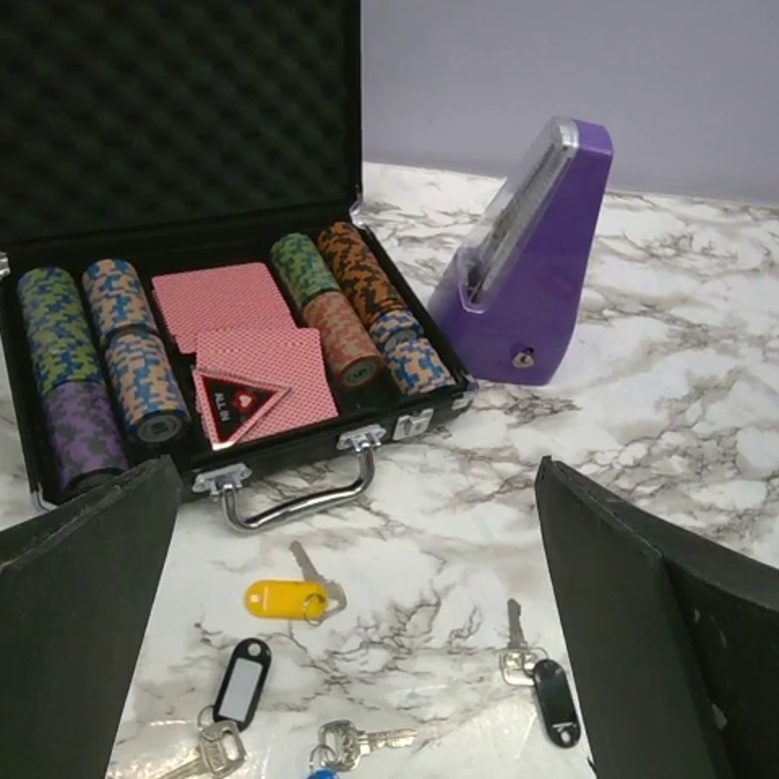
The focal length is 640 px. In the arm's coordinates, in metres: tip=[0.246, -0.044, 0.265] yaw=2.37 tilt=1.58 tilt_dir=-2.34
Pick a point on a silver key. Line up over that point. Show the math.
Silver key: at (351, 745)
Spot straight below the gripper: (276, 730)
Gap right in the image ≈ 0.041 m
Gap up in the image ≈ -0.006 m
Image right, in the arm's axes = (cos(yaw), sin(yaw)) = (cos(2.37), sin(2.37)) = (-0.717, 0.697)
Image up, in the arm's axes = (-sin(yaw), cos(yaw)) = (-0.697, -0.717)
Move = gap right × image right + gap up × image up = 0.041 × (-0.717, 0.697) + (-0.006) × (-0.697, -0.717) = (-0.025, 0.033) m
Goal = tip + move = (0.246, -0.044) + (-0.025, 0.033) = (0.221, -0.011) m
Distance to move = √((-0.025)² + 0.033²) = 0.041 m
Already lined up (within 0.02 m)? 0.041 ≥ 0.02, so no
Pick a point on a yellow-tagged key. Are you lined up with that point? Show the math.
Yellow-tagged key: at (271, 599)
Spot straight below the gripper: (276, 730)
Gap right in the image ≈ -0.010 m
Gap up in the image ≈ 0.069 m
Image right, in the arm's axes = (cos(yaw), sin(yaw)) = (cos(2.37), sin(2.37)) = (-0.717, 0.697)
Image up, in the arm's axes = (-sin(yaw), cos(yaw)) = (-0.697, -0.717)
Move = gap right × image right + gap up × image up = -0.010 × (-0.717, 0.697) + 0.069 × (-0.697, -0.717) = (-0.041, -0.056) m
Goal = tip + move = (0.246, -0.044) + (-0.041, -0.056) = (0.205, -0.100) m
Distance to move = √((-0.041)² + (-0.056)²) = 0.069 m
Lined up (within 0.02 m)? 0.069 ≥ 0.02, so no
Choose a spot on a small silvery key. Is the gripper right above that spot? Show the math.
Small silvery key: at (336, 596)
Spot straight below the gripper: (276, 730)
Gap right in the image ≈ 0.029 m
Gap up in the image ≈ 0.077 m
Image right, in the arm's axes = (cos(yaw), sin(yaw)) = (cos(2.37), sin(2.37)) = (-0.717, 0.697)
Image up, in the arm's axes = (-sin(yaw), cos(yaw)) = (-0.697, -0.717)
Move = gap right × image right + gap up × image up = 0.029 × (-0.717, 0.697) + 0.077 × (-0.697, -0.717) = (-0.074, -0.035) m
Goal = tip + move = (0.246, -0.044) + (-0.074, -0.035) = (0.172, -0.079) m
Distance to move = √((-0.074)² + (-0.035)²) = 0.082 m
Lined up (within 0.02 m)? 0.082 ≥ 0.02, so no
